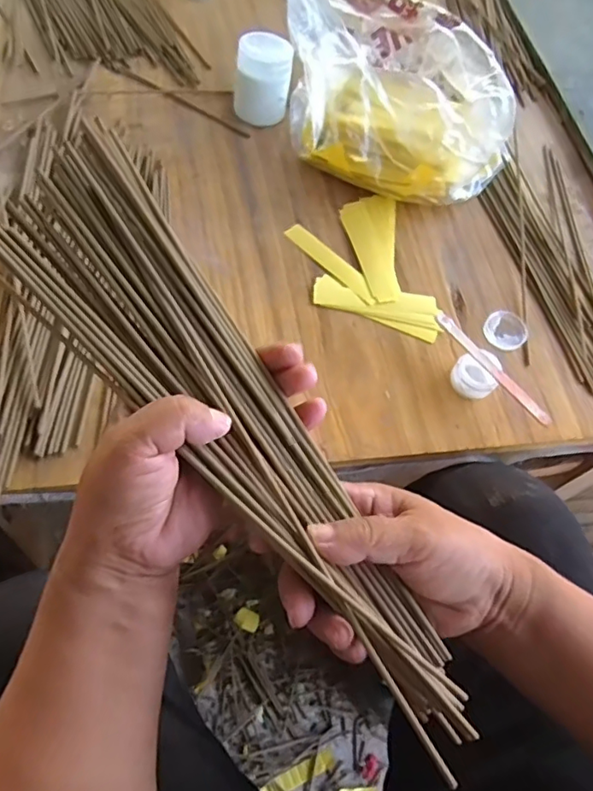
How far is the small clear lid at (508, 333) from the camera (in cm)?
49.0
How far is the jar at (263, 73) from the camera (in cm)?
55.9
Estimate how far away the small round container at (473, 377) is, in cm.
45.1
